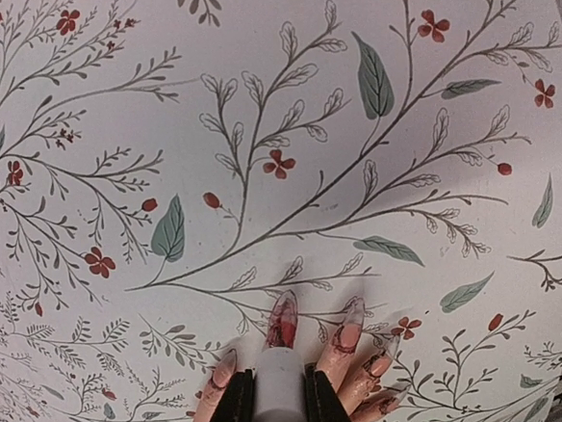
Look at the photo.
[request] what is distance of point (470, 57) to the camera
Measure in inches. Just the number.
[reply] 4.4
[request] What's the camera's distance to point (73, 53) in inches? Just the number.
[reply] 4.8
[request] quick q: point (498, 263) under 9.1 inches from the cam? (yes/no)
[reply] yes
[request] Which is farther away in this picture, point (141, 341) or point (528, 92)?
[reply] point (141, 341)
